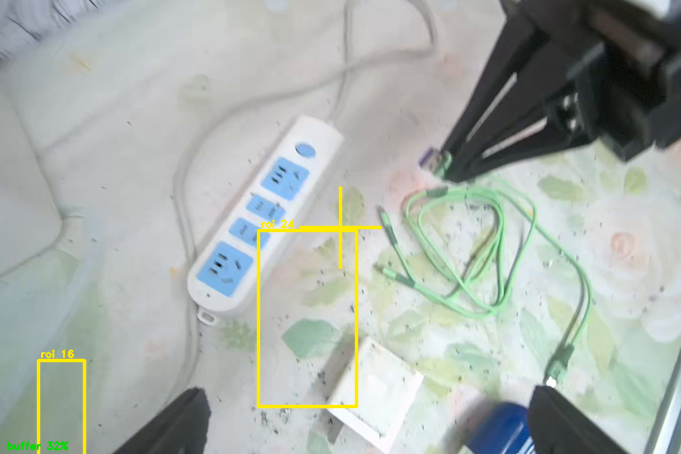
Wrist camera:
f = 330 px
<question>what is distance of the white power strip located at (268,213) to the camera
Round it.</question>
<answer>Depth: 0.29 meters.</answer>
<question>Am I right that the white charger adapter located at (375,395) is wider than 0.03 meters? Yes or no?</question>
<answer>yes</answer>
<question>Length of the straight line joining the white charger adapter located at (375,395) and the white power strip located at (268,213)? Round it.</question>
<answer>About 0.16 meters, straight-line.</answer>
